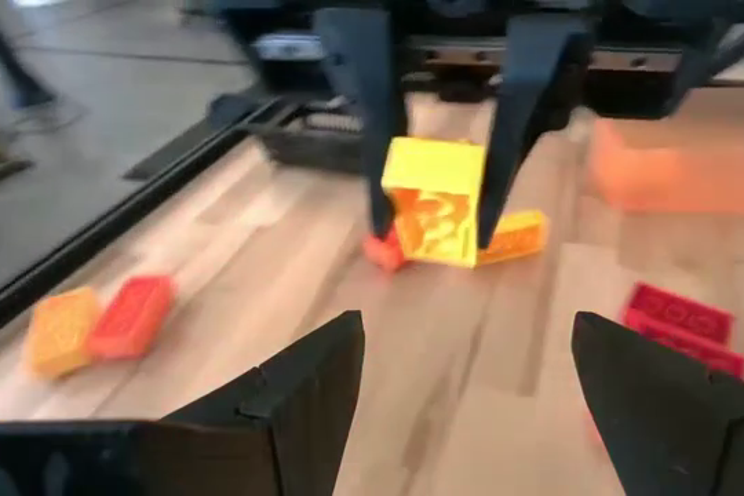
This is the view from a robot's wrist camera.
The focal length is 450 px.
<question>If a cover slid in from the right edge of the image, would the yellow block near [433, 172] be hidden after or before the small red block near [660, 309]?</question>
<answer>after</answer>
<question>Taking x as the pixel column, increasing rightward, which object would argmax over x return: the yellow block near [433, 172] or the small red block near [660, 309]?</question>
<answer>the small red block</answer>
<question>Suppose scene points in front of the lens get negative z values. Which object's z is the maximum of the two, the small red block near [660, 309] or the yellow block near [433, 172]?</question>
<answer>the yellow block</answer>
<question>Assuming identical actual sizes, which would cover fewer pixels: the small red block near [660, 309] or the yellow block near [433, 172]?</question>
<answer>the small red block</answer>
